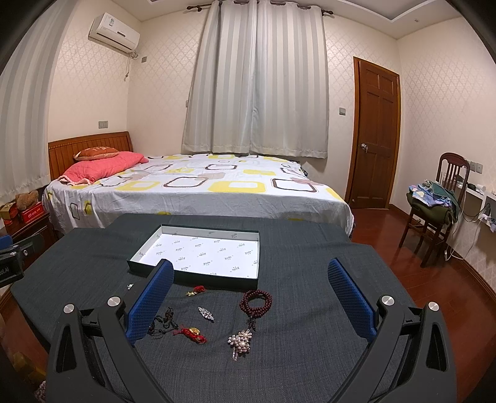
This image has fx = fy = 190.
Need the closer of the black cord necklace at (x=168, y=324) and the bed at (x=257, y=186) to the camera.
the black cord necklace
